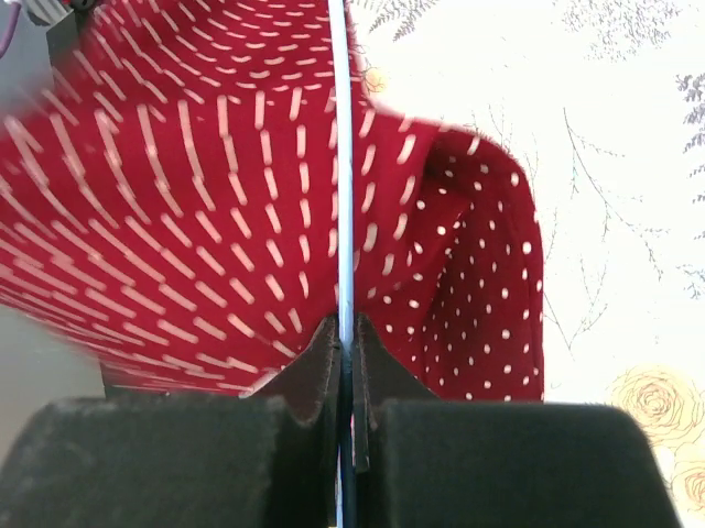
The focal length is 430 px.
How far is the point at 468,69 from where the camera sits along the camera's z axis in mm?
253

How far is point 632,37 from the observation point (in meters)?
0.223

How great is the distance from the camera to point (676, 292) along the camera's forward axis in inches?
8.17

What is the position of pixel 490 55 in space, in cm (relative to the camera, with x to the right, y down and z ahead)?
(8.0, -12.4, 24.9)

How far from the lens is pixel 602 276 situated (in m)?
0.220

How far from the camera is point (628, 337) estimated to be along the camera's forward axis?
213 mm

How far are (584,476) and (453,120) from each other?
24.9cm

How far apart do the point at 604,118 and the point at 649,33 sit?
0.047m

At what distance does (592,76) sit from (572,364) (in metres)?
0.153

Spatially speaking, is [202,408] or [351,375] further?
[351,375]

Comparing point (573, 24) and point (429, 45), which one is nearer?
point (573, 24)

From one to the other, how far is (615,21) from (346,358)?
24.1cm

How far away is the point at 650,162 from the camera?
8.49 inches

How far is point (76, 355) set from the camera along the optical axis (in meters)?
0.353

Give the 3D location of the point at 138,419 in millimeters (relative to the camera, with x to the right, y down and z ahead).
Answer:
(-17, 12, 33)

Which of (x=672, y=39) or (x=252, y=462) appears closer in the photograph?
(x=252, y=462)

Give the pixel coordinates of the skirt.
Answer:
(198,187)

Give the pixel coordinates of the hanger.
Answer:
(342, 165)

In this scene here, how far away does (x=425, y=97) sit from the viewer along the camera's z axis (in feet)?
0.857
